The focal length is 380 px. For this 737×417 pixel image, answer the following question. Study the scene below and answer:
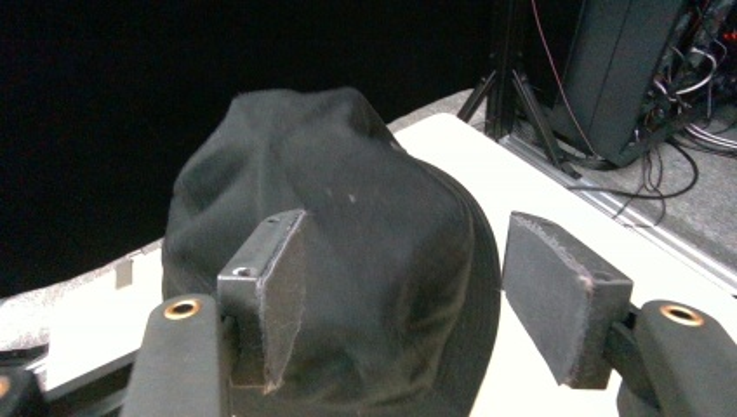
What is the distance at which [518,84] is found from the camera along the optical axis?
1351 mm

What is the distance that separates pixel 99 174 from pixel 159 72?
1.055ft

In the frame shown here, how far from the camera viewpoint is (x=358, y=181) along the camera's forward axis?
0.580 ft

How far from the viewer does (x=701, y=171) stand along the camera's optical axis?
1.29 meters

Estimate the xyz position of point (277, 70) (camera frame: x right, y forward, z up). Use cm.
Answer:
(-25.3, 106.2, 39.3)

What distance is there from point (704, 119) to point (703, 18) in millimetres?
389

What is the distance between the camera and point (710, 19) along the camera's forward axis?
1182mm

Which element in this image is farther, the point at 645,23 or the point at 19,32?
the point at 645,23

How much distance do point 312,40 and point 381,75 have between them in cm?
28.7

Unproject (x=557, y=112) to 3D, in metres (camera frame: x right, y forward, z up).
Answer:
(0.697, 1.377, 0.358)

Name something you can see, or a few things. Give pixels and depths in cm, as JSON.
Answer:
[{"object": "hat", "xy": [348, 261], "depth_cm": 16.1}]

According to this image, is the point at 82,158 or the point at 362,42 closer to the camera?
the point at 82,158

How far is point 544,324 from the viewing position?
83 millimetres

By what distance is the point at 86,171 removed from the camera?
96.0 centimetres

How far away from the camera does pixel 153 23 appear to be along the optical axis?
842 millimetres

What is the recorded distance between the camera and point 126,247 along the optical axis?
1.16 metres

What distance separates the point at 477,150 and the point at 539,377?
31.4cm

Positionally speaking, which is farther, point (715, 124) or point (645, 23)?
point (715, 124)
